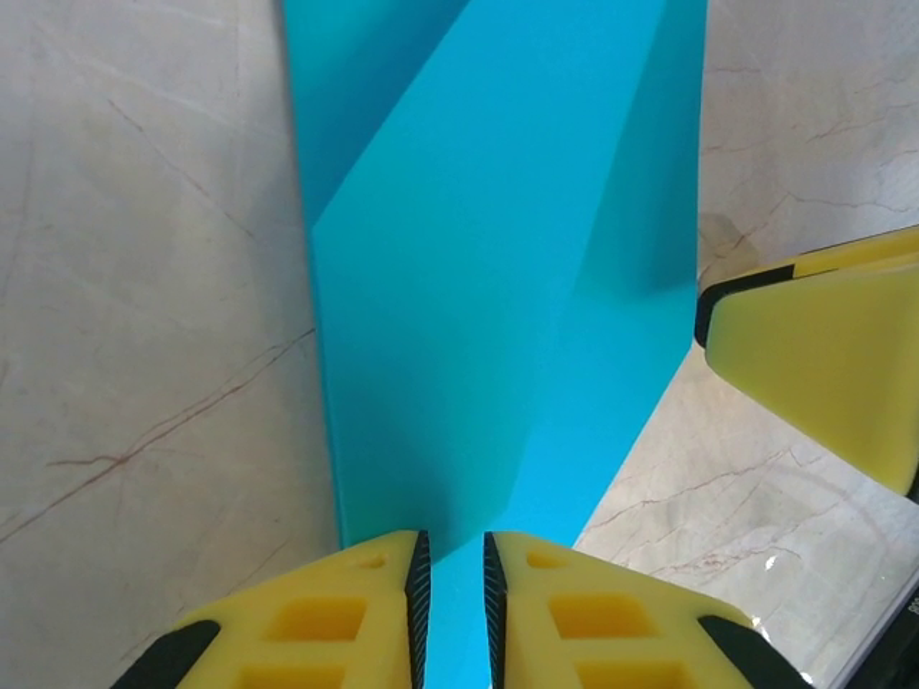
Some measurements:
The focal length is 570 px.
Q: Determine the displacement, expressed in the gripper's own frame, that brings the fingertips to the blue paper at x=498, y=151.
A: Right: 0.7 cm; up: 6.0 cm; forward: 3.3 cm
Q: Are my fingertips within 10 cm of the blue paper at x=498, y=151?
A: Yes
